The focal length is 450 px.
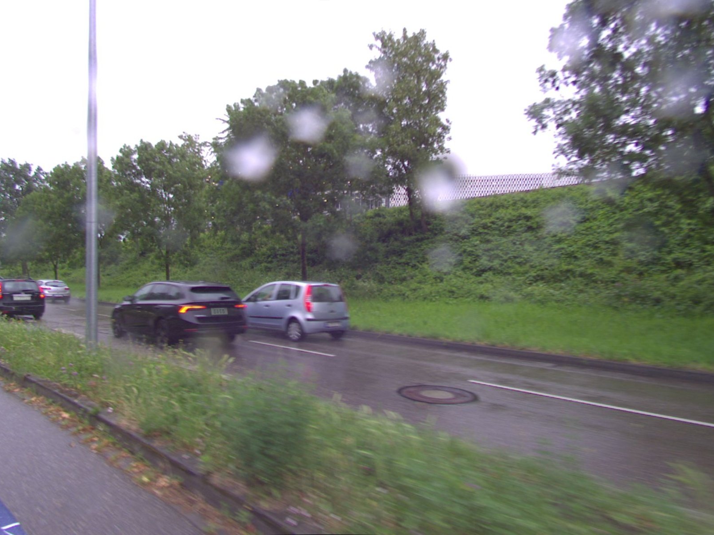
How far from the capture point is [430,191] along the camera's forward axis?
25995 millimetres

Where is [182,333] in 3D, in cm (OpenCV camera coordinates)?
(-351, 129, 873)

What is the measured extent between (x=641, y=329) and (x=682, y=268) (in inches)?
287

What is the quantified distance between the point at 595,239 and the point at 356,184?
412 inches

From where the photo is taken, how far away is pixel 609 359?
871cm

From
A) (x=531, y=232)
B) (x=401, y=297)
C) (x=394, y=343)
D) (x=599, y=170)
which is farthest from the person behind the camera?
(x=531, y=232)

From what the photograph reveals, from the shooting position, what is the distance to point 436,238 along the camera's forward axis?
25.7 metres

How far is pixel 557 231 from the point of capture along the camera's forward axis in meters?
21.2

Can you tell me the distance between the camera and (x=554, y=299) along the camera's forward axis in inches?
628

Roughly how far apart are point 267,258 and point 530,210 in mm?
18675

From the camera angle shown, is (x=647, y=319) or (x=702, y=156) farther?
(x=647, y=319)

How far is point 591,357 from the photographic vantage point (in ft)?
29.4

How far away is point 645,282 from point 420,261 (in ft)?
34.3

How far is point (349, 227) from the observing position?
1813cm

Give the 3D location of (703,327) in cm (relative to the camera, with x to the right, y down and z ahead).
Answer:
(800, 136, 1090)

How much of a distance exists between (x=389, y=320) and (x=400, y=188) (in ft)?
49.8

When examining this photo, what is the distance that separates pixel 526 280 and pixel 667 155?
357 inches

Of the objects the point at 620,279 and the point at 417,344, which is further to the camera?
the point at 620,279

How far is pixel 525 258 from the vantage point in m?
20.5

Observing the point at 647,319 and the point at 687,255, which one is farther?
the point at 687,255

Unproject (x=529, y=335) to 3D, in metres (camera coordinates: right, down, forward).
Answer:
(4.07, 1.58, 10.83)

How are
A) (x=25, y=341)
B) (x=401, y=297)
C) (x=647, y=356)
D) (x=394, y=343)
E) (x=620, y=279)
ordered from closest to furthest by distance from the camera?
(x=25, y=341)
(x=647, y=356)
(x=394, y=343)
(x=620, y=279)
(x=401, y=297)

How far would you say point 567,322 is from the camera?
1262 centimetres
